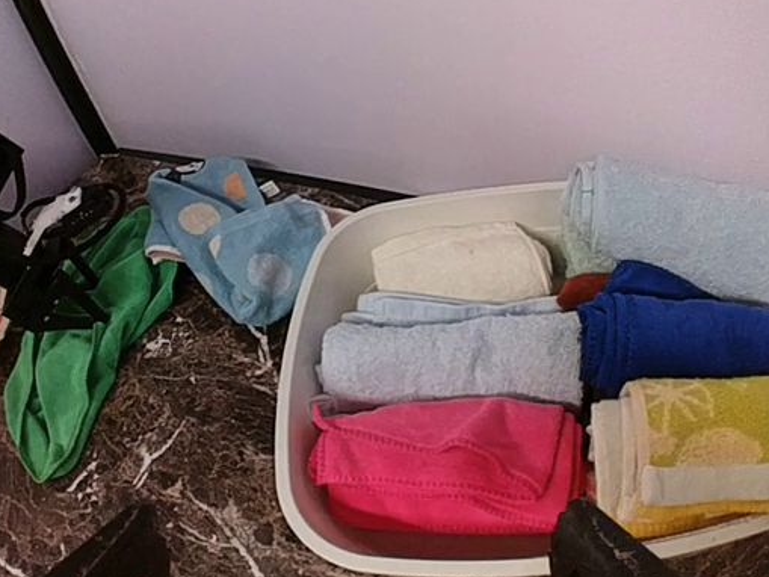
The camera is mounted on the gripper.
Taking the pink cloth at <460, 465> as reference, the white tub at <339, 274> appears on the left side in the photo.
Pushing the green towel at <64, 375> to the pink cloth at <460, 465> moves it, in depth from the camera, closer
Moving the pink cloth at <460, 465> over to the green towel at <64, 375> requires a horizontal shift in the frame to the left.
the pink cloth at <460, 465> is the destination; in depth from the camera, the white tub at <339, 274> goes closer
